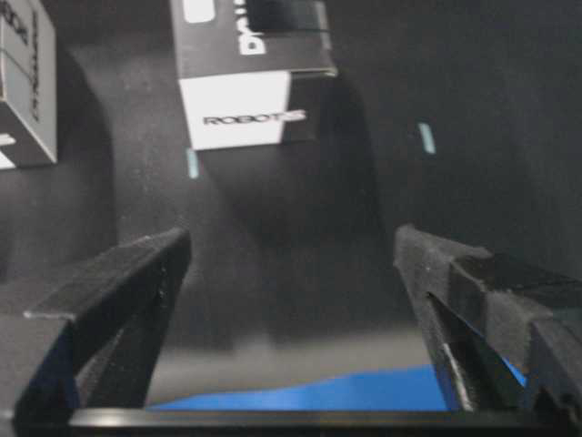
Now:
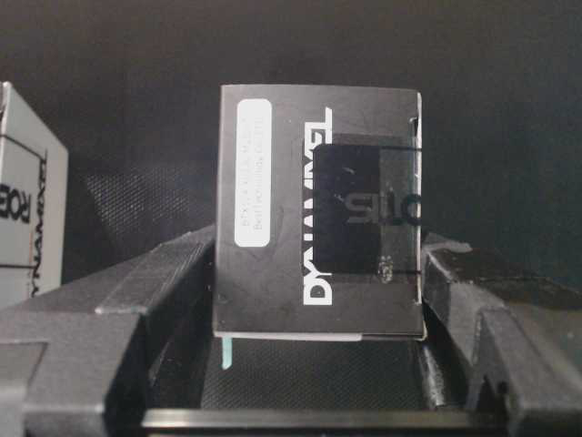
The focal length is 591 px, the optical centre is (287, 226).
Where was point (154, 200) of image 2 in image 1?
[125, 60]
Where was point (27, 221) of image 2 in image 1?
[26, 43]
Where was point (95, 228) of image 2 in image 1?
[80, 83]
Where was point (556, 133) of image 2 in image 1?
out of view
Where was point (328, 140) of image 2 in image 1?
out of view
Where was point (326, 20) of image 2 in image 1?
out of view
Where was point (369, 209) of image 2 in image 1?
out of view
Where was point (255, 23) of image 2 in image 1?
out of view
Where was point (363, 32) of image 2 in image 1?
out of view
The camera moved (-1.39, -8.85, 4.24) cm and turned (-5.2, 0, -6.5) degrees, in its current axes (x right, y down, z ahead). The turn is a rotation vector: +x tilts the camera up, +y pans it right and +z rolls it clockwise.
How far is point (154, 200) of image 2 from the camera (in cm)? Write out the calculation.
Same point in image 1: (125, 60)
Lens distortion: small
With the camera's turn undone = (125, 60) rotated by (5.2, 0, 6.5) degrees = (143, -18)
Parallax in y = -18 - 200 = -218 px
Pixels from centre = -18 - 226 = -244 px
Depth = (focal length * move down - pixels from centre * move ahead) / parallax = (591 * (-8.85) - (-244) * 4.24) / (-218) = (-5230.35 - (-1034.56)) / (-218) = -4195.79 / (-218) = 19.2 cm
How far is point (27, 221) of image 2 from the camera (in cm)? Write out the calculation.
Same point in image 1: (26, 43)
Lens distortion: small
With the camera's turn undone = (26, 43) rotated by (5.2, 0, 6.5) degrees = (43, -47)
Parallax in y = -47 - 221 = -268 px
Pixels from centre = -47 - 226 = -273 px
Depth = (focal length * move down - pixels from centre * move ahead) / parallax = (591 * (-8.85) - (-273) * 4.24) / (-268) = (-5230.35 - (-1157.52)) / (-268) = -4072.83 / (-268) = 15.2 cm
